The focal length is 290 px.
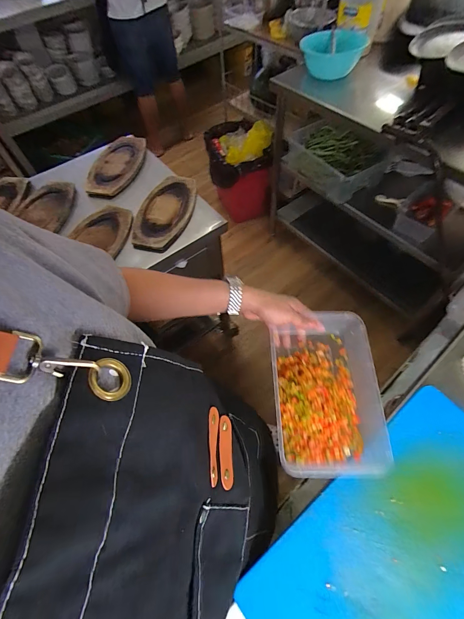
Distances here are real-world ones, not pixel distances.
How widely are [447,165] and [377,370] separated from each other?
0.901 metres

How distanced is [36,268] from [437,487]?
580mm

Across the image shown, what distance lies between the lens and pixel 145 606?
16.9 cm

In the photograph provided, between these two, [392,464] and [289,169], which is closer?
[392,464]

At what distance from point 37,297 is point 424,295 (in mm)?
1511

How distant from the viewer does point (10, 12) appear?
1747 mm

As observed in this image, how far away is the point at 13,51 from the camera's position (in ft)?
5.664

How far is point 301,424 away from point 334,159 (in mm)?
1137

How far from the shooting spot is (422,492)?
1.436 feet

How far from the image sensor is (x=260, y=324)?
147.9cm

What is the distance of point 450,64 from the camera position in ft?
2.773

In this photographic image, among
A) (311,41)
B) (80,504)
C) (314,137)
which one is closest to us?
(80,504)

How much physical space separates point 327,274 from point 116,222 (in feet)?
3.886

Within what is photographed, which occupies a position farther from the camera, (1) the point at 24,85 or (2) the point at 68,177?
(1) the point at 24,85

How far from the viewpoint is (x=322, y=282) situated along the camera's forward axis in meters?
1.670

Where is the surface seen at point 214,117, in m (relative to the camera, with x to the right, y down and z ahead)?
(-0.134, -1.471, 2.246)

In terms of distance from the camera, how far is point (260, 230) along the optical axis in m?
1.796

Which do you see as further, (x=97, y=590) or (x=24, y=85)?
(x=24, y=85)

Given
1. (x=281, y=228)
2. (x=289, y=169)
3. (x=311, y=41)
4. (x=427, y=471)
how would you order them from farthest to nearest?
(x=281, y=228), (x=289, y=169), (x=311, y=41), (x=427, y=471)

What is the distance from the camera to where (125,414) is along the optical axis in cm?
19.0

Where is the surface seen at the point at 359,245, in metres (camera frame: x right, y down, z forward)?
(0.684, -0.341, 1.572)

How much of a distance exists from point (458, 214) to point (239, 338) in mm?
1046

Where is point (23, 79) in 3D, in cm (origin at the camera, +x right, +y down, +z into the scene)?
(-128.9, -142.2, 181.2)
